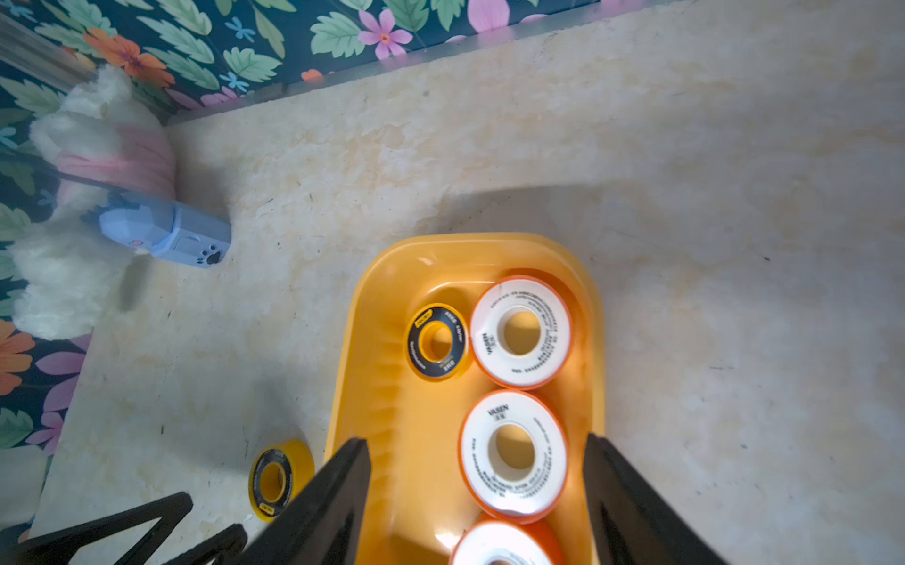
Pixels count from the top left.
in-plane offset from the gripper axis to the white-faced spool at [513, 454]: 3.4 cm to the right, 11.2 cm down.
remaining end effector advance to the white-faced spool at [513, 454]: 8.2 cm.
